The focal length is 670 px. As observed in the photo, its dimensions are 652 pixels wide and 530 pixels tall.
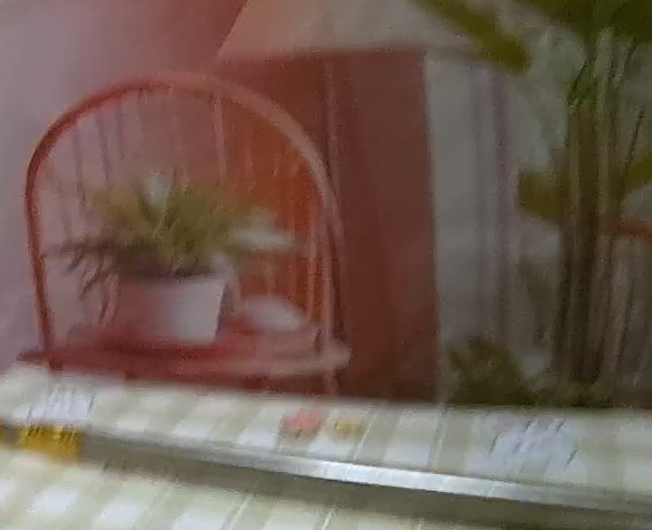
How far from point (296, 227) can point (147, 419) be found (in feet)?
0.95

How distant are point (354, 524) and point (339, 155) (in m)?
0.43

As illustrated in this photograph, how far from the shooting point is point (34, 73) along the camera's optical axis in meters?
0.79

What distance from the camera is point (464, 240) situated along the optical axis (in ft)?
2.52

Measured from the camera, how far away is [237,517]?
46.7 cm

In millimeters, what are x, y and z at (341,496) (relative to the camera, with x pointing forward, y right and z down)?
(473, 13, 166)

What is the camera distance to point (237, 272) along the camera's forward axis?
2.712ft

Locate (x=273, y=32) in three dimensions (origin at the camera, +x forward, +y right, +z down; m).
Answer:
(0.728, -0.052, -0.262)

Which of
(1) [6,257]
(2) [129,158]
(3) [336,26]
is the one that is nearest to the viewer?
(3) [336,26]

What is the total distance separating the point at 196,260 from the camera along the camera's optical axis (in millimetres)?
829

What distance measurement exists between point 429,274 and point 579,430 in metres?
0.28

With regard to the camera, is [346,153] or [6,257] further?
[6,257]

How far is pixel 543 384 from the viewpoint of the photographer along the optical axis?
794 millimetres

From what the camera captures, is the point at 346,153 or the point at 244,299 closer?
the point at 346,153

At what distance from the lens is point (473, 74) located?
70.8cm

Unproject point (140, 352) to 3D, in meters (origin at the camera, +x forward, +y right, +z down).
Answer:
(0.882, -0.248, 0.115)

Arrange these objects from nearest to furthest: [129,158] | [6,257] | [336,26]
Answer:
1. [336,26]
2. [129,158]
3. [6,257]

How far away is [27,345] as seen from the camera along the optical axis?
35.91 inches

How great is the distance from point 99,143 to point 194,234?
0.543 ft

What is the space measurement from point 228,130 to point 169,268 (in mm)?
193

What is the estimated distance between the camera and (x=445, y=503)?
1.461 feet

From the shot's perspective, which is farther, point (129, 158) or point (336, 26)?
point (129, 158)

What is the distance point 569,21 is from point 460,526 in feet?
1.74
